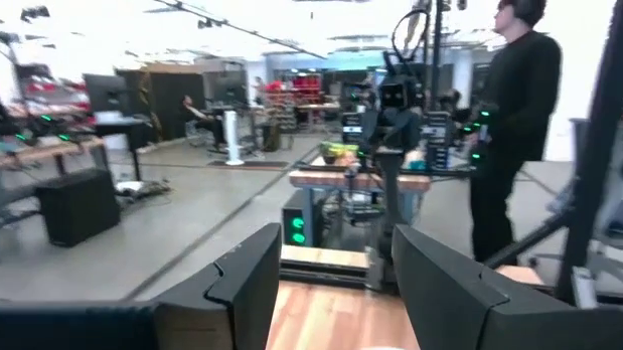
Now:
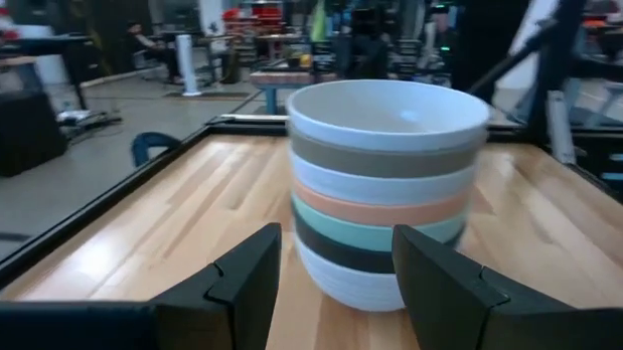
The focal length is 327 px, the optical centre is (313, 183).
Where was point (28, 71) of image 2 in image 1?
[98, 151]
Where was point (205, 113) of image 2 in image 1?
[246, 183]
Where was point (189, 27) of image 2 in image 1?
[236, 102]
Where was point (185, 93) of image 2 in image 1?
[228, 161]
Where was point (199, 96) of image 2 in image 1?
[241, 165]
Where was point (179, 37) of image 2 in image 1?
[227, 113]
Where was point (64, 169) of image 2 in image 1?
[118, 240]
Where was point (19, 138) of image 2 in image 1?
[84, 212]
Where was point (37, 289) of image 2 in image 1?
out of view
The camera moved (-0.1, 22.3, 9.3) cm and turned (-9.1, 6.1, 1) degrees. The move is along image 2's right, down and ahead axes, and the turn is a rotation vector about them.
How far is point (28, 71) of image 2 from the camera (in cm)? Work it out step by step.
Same point in image 1: (98, 151)
Lens distortion: small
With the camera's turn undone = (98, 151) rotated by (9.1, -6.1, -1) degrees = (35, 97)
Shift in y = 97 − 71 = 26 px
Pixels from centre = 97 − 183 = -86 px
Depth = (focal length × move down − pixels from centre × move ahead) / shift = (327 × 22.3 − (-86) × 9.3) / 26 = (7292.1 − (-799.8)) / 26 = 8091.9 / 26 = 311.2 cm
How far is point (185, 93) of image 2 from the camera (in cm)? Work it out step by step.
Same point in image 1: (228, 161)
Lens distortion: small
With the camera's turn undone = (228, 161) rotated by (9.1, -6.1, -1) degrees = (186, 108)
Shift in y = 108 − 93 = 15 px
Pixels from centre = 108 − 183 = -75 px
Depth = (focal length × move down − pixels from centre × move ahead) / shift = (327 × 22.3 − (-75) × 9.3) / 15 = (7292.1 − (-697.5)) / 15 = 7989.6 / 15 = 532.6 cm
